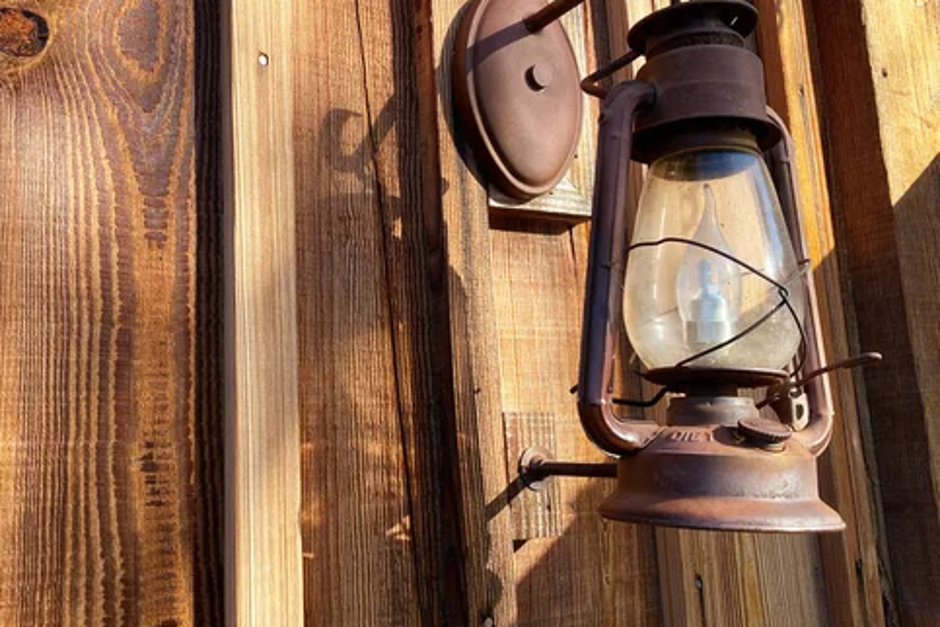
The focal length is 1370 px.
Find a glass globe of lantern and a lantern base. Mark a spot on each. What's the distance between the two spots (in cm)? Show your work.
Glass globe of lantern: pixel (703, 267), depth ≈ 78.6 cm
Lantern base: pixel (721, 483), depth ≈ 72.7 cm
Offset in the image plane ≈ 11.6 cm
Depth offset = 78.6 - 72.7 = 5.9 cm
Total distance = √(offset in the image plane² + depth offset²) = √(11.6² + 5.9²) = 13.0 cm
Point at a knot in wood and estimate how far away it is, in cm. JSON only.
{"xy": [14, 32], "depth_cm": 79.5}
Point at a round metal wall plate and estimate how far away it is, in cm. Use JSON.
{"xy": [516, 90], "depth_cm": 92.1}
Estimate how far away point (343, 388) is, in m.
0.856
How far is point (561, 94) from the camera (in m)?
0.945
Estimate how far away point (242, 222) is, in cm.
82.3
